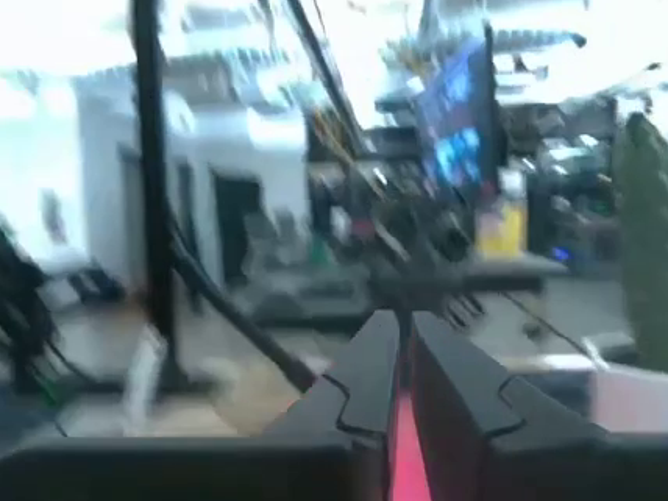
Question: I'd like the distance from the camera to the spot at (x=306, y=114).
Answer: About 5.19 m.

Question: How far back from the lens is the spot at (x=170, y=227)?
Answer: Looks like 0.78 m.

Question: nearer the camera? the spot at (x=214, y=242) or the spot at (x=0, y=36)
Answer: The spot at (x=0, y=36) is nearer.

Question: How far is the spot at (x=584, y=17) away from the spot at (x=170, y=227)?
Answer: I get 4.85 m.

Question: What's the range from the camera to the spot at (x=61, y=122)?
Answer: Approximately 4.51 m.

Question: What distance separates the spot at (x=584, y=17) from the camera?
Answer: Roughly 4.40 m from the viewpoint.

